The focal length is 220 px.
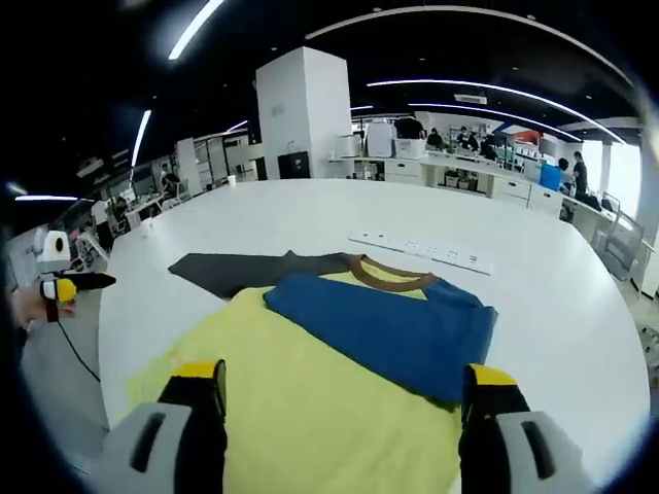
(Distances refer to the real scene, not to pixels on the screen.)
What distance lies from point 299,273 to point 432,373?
0.845ft

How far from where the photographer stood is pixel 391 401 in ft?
0.55

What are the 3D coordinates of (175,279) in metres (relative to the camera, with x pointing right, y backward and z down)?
(-0.364, -0.375, 0.037)

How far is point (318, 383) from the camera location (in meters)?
0.19

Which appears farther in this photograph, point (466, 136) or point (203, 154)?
point (203, 154)

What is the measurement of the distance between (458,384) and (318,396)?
0.14 metres

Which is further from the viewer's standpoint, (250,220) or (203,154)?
(203,154)

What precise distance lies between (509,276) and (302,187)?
93.5 centimetres

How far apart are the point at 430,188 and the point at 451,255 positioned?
1.924ft

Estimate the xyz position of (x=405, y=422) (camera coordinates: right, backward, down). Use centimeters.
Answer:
(5.6, -14.7, 14.1)

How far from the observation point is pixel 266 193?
3.200ft

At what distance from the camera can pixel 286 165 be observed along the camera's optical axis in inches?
97.79

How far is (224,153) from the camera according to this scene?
5.07 m

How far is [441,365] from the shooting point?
0.613ft

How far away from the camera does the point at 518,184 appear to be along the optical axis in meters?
1.43

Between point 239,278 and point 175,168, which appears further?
point 175,168

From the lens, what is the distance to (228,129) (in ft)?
15.58
